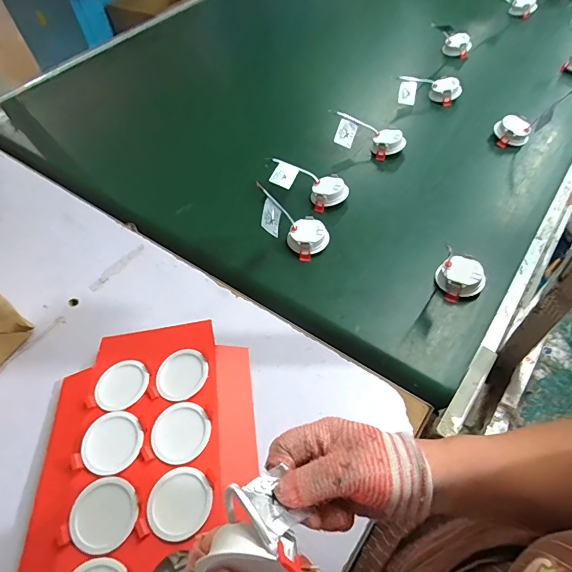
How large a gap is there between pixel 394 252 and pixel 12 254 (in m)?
0.700

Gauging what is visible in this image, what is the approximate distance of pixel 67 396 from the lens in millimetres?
533

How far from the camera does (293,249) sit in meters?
0.683

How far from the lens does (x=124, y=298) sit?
26.08 inches

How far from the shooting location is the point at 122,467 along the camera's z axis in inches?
18.05

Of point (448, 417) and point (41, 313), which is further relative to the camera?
point (41, 313)

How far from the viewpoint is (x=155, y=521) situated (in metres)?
0.428

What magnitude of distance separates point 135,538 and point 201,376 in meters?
0.189

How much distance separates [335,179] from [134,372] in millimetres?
492

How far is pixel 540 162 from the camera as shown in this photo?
2.619 feet

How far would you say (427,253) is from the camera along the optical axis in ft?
2.237

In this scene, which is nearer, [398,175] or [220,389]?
[220,389]

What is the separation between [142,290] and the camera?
66.8 cm

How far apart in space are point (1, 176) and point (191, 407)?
0.754 metres

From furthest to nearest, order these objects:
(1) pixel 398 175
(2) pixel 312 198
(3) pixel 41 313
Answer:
(1) pixel 398 175 → (2) pixel 312 198 → (3) pixel 41 313

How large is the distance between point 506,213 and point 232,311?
1.879 feet

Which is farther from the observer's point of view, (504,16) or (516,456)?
(504,16)

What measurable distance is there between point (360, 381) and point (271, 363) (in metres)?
0.128

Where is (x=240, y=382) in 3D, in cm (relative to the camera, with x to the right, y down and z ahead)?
(-6.1, 13.1, 53.3)

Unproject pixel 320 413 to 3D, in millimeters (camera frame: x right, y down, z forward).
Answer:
(47, 170, 521)

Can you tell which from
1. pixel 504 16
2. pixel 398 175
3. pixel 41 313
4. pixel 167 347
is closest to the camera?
pixel 167 347

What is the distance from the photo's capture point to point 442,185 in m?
0.794

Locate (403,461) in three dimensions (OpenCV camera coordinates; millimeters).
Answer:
(83, 124, 275)
